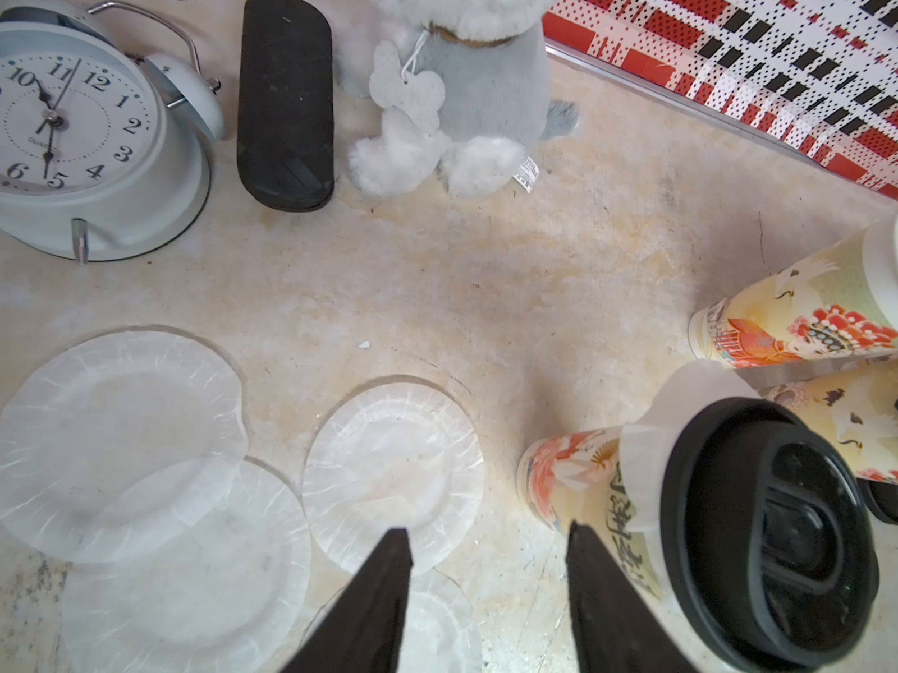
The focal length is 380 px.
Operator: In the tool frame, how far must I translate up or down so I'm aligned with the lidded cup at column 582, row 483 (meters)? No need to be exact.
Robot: Go 0.07 m down.
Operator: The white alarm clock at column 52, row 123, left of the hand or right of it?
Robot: I'm going with left.
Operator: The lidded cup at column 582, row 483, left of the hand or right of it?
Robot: I'm going with right.
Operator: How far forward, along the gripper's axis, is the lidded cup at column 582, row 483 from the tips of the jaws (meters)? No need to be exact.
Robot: About 0.08 m along the axis.
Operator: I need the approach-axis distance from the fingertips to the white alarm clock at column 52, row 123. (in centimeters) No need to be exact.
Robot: Estimated 17 cm.
